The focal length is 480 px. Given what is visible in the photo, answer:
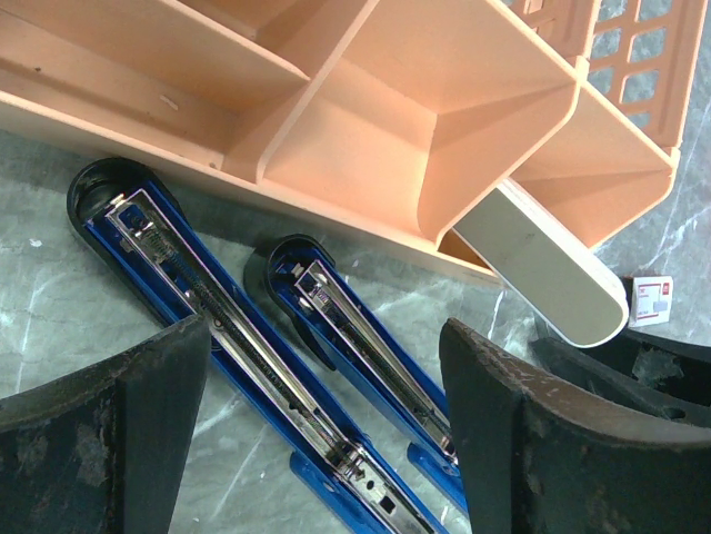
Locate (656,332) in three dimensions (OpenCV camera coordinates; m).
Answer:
(0.260, 0.056, 0.420)

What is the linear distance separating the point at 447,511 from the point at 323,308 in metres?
0.161

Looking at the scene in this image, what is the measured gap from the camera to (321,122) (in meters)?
0.173

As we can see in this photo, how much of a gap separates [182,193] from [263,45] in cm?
5.8

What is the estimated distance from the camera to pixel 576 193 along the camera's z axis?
23.5 cm

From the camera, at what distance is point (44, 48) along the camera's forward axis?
0.436 feet

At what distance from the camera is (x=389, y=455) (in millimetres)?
242

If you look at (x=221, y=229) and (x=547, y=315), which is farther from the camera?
(x=547, y=315)

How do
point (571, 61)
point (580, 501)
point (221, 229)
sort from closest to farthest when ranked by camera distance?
1. point (580, 501)
2. point (571, 61)
3. point (221, 229)

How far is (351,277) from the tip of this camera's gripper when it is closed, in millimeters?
71

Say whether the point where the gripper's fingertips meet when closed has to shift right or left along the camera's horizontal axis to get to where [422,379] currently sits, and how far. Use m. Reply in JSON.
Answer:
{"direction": "right", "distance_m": 0.040}

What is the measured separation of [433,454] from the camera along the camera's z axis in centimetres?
22.8

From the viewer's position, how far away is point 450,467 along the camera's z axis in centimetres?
23.3

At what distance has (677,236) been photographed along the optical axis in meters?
0.429

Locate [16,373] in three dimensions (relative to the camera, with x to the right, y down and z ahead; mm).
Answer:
(-105, 33, 144)

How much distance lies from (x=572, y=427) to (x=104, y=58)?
0.155m

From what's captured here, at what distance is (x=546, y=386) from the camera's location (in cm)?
9.2

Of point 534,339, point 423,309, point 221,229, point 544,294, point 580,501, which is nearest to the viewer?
point 580,501

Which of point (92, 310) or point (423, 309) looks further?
point (423, 309)

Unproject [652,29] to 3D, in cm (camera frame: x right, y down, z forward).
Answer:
(13.7, -10.9, 22.3)

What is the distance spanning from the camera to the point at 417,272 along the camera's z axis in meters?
0.243

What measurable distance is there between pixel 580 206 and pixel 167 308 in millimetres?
192

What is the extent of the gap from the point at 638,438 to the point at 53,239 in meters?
0.160

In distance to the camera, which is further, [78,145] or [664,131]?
[664,131]

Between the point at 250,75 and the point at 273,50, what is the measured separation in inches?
1.10

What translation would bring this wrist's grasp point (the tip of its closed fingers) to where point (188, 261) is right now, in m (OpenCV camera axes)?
(-0.045, -0.020, 0.008)

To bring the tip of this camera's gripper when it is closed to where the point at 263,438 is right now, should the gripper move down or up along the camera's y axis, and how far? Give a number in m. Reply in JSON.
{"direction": "down", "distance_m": 0.053}
